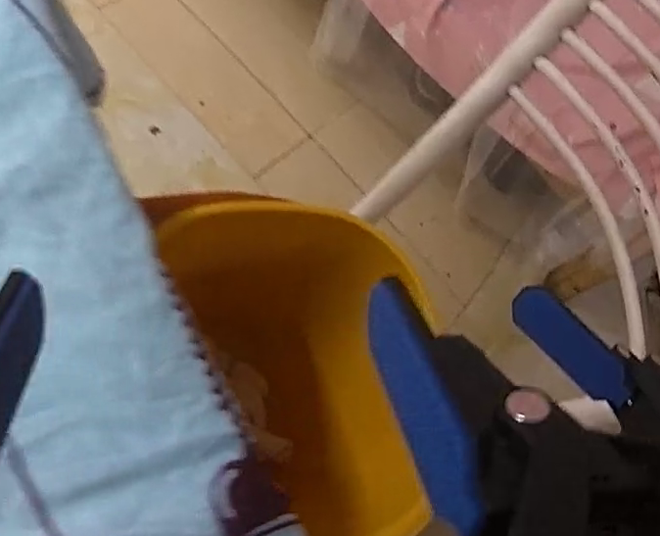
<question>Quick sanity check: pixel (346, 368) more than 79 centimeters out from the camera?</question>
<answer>no</answer>
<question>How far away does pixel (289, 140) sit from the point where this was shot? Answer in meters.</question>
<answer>It's about 1.248 meters away.</answer>
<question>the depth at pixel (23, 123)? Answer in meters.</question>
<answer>Maybe 0.203 meters.</answer>
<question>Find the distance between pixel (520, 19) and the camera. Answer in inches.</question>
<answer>Pixel (520, 19) sits about 42.6 inches away.</answer>
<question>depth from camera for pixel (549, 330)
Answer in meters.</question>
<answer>I'd say 0.228 meters.</answer>
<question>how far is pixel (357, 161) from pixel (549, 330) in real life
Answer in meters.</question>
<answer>I'd say 1.118 meters.</answer>
